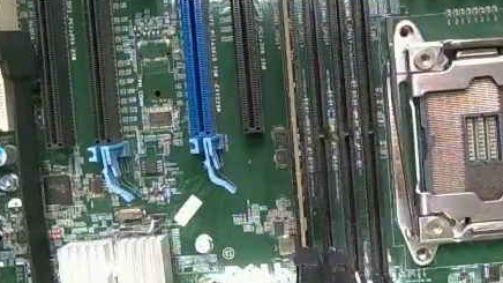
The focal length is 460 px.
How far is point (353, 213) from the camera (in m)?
0.19
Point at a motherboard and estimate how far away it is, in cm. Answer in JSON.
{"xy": [287, 43], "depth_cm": 19.0}
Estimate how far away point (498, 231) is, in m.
0.19
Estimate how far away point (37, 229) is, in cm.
19.1
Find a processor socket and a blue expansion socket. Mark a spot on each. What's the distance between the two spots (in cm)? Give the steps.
Processor socket: pixel (480, 126), depth ≈ 19.1 cm
Blue expansion socket: pixel (205, 143), depth ≈ 18.2 cm
Difference across the image ≈ 11.4 cm
Depth difference = 19.1 - 18.2 = 0.9 cm
Straight-line distance = √(difference across the image² + depth difference²) = √(11.4² + 0.9²) = 11.4 cm
